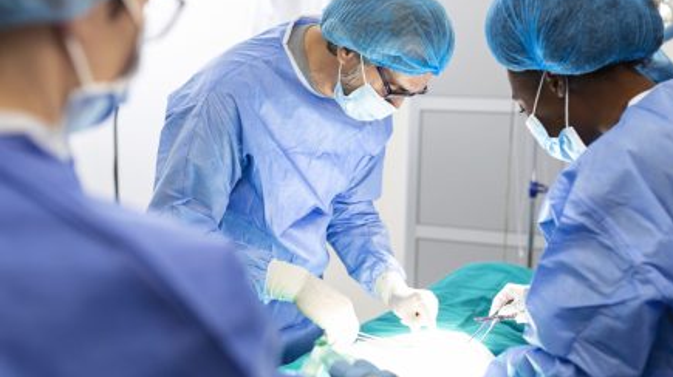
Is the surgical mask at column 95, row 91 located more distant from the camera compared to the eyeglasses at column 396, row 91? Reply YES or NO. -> NO
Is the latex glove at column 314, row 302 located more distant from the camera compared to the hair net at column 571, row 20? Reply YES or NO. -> YES
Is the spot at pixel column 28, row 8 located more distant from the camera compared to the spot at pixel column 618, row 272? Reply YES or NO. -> NO
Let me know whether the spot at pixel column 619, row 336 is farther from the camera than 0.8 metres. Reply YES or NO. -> YES
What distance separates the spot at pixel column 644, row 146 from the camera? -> Around 1.56 metres.
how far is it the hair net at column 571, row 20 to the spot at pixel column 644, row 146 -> That's roughly 0.26 metres.
